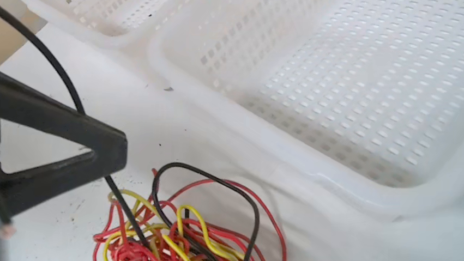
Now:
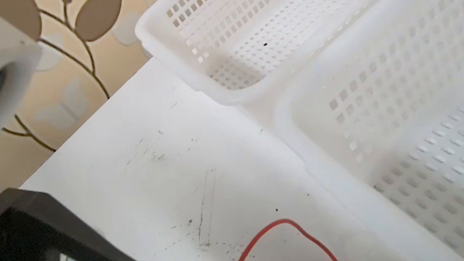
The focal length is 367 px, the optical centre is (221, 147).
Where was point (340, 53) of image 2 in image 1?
[199, 5]
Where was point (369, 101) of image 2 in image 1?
[226, 47]
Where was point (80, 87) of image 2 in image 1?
out of view
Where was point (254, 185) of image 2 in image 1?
[141, 128]
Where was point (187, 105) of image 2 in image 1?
[78, 71]
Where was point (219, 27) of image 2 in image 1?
out of view
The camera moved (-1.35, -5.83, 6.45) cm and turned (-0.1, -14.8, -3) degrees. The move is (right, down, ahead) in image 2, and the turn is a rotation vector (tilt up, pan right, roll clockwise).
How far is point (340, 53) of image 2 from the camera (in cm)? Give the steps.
Same point in image 1: (199, 5)
Lens distortion: small, but non-square pixels can throw off triangulation
Depth ~ 26.9 cm
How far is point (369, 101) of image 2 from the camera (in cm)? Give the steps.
Same point in image 1: (226, 47)
Lens distortion: small, but non-square pixels can throw off triangulation
Depth ~ 29.2 cm
